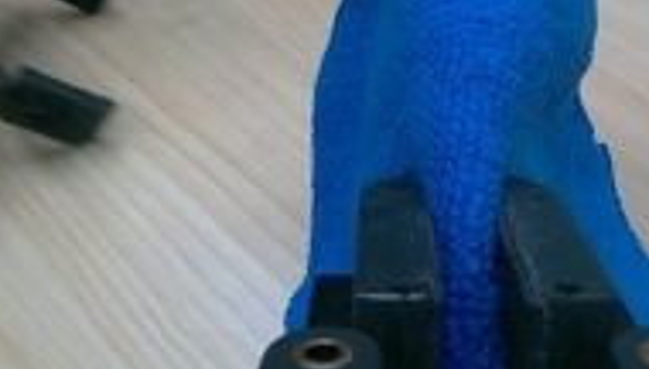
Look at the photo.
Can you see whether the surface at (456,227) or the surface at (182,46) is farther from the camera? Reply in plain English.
Of the surface at (456,227) and the surface at (182,46), the more distant from the viewpoint is the surface at (182,46).
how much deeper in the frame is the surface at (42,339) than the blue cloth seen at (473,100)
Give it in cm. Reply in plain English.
The difference in camera distance, the surface at (42,339) minus the blue cloth seen at (473,100), is 15.7 centimetres.
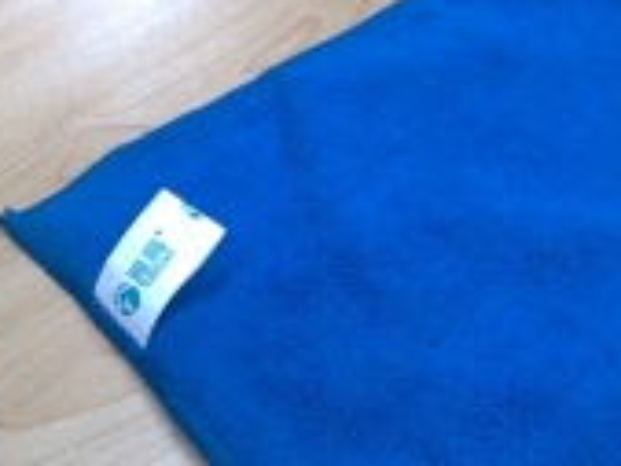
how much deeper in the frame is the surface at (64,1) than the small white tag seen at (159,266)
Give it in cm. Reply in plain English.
The difference in camera distance, the surface at (64,1) minus the small white tag seen at (159,266), is 7.2 centimetres.
